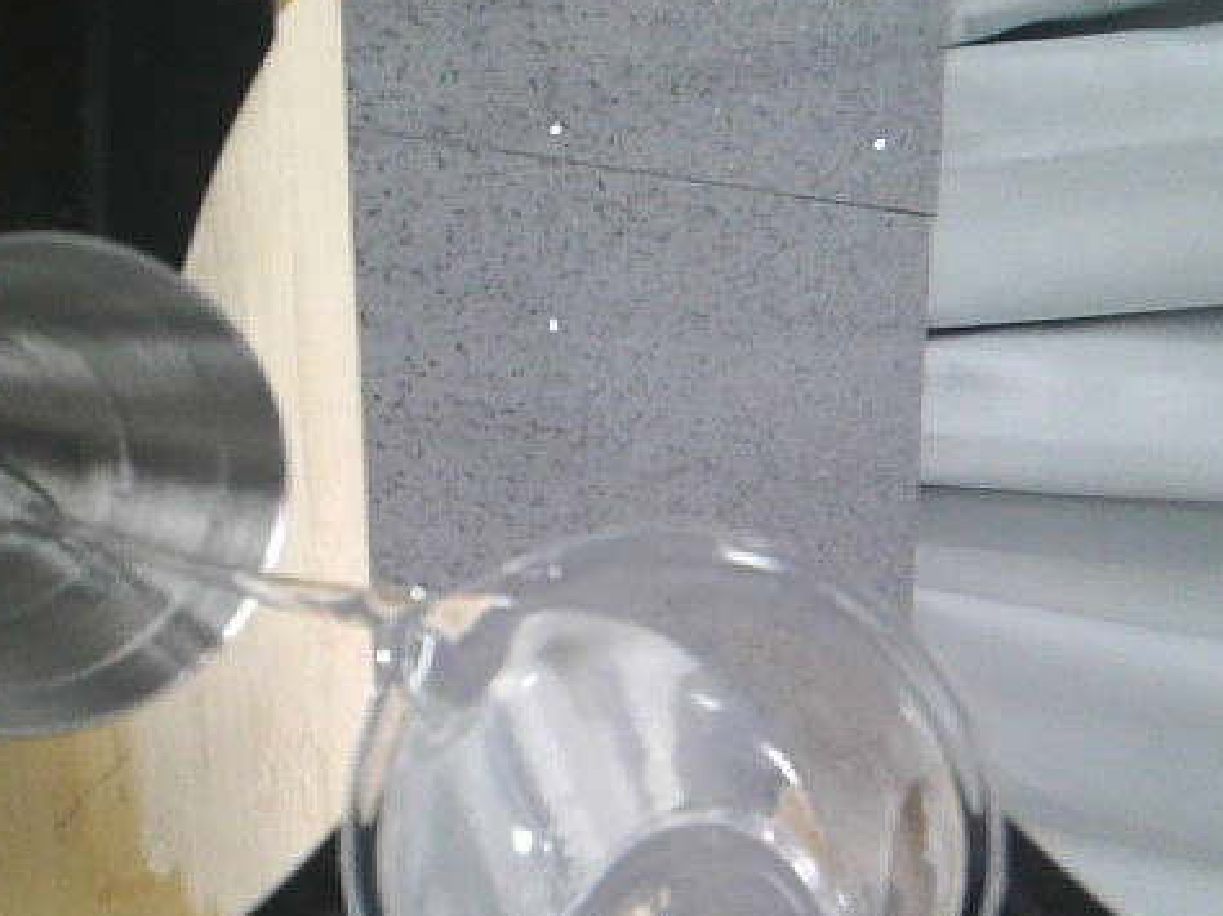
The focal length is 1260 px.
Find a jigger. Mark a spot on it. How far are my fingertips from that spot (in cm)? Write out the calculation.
Where the fingertips would meet: at (687, 879), depth: about 11.7 cm
Jigger: at (52, 470), depth: about 13.7 cm
Forward = object depth - fingertip depth = 13.7 - 11.7 = 2.0 cm
Right of the fingertips: about -6.8 cm
Down from the fingertips: about -3.9 cm
Straight-line distance = sqrt(forward^2 + right^2 + down^2) = sqrt(2.0^2 + (-6.8)^2 + (-3.9)^2) = 8.1 cm
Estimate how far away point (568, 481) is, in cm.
40.3
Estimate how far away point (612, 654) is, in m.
0.109
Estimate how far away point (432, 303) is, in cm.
35.3
